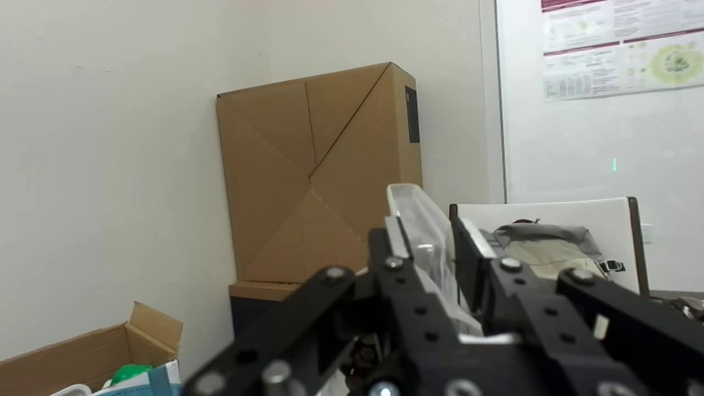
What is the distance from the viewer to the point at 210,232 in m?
1.309

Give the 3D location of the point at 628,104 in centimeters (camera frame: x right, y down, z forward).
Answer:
(123.4, -42.5, 179.7)

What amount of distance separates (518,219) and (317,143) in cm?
62.7

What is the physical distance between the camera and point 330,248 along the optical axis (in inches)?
49.09

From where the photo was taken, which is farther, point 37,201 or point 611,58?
point 611,58

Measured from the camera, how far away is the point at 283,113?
128.0 centimetres

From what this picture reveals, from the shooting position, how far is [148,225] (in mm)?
1092

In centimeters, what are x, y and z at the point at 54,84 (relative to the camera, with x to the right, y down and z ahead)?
(-65.1, -25.2, 88.6)

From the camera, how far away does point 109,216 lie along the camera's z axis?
0.988 m

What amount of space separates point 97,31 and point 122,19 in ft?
0.299

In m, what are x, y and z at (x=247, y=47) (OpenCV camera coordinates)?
(-0.399, -0.589, 1.556)

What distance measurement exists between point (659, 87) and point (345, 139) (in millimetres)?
1496

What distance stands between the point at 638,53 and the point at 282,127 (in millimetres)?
1612

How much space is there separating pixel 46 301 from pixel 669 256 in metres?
2.267

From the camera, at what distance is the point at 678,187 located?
175.8 centimetres

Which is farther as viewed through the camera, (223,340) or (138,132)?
(223,340)

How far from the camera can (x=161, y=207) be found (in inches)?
44.84

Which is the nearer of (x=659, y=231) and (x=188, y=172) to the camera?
(x=188, y=172)

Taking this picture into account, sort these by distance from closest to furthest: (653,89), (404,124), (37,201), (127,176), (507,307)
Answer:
(507,307), (37,201), (127,176), (404,124), (653,89)

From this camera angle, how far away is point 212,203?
1.329 meters

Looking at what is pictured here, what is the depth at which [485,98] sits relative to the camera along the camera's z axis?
139.4cm

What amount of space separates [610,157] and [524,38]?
678mm

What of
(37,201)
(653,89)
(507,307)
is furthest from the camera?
(653,89)
